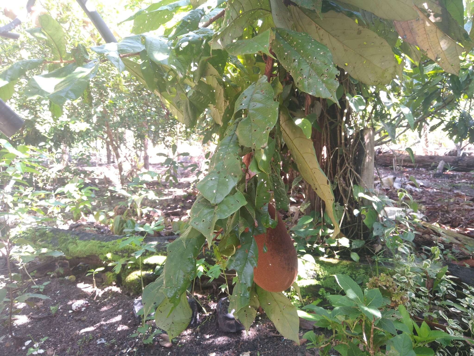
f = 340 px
Prompt: I'm about to grab the fallen log at <88, 246>. How wide is it?
Response: 0.7 feet.

Prompt: need width of the brown hanging fruit
Response: 0.3 feet.

Prompt: how long the brown hanging fruit is?
Response: 0.7 feet.

Prompt: What's your best estimate of how long the yellowing leaf at <308, 163> is?
Response: 1.1 feet.

